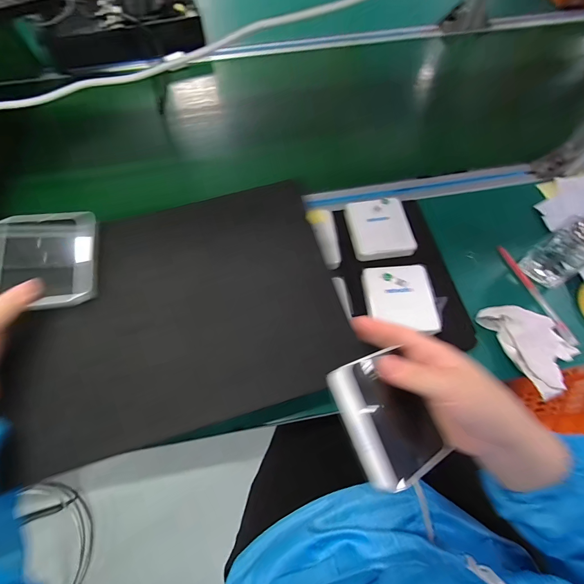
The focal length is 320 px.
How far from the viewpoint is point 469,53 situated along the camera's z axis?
79.5 cm

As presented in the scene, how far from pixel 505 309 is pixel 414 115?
37.53 inches

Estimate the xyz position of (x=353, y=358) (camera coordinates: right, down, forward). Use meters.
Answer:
(0.058, 0.063, 0.301)

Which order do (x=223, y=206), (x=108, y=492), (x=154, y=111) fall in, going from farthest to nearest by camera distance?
1. (x=108, y=492)
2. (x=154, y=111)
3. (x=223, y=206)

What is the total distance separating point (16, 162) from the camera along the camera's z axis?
54.0 centimetres

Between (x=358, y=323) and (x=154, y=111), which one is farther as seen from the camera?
(x=154, y=111)

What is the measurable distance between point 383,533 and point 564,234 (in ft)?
1.350

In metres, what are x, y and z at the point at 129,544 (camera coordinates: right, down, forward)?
(-0.465, 0.720, 0.900)

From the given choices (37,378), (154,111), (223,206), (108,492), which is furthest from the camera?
(108,492)

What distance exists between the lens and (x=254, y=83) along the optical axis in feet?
5.189

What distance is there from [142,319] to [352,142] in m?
1.383

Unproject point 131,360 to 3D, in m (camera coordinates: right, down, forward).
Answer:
(-0.196, 0.083, 0.384)

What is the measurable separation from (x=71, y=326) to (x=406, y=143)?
49.99 inches

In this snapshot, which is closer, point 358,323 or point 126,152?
point 358,323

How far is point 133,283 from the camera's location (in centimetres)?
39.7

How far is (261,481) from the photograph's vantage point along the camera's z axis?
63.6cm

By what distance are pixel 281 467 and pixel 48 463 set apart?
17.23 inches

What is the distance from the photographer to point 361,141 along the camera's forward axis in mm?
1429

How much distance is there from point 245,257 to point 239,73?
1534 millimetres

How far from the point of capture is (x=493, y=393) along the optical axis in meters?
0.252

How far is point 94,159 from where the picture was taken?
617 mm

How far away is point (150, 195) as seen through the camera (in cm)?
67.7

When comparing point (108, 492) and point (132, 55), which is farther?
point (108, 492)
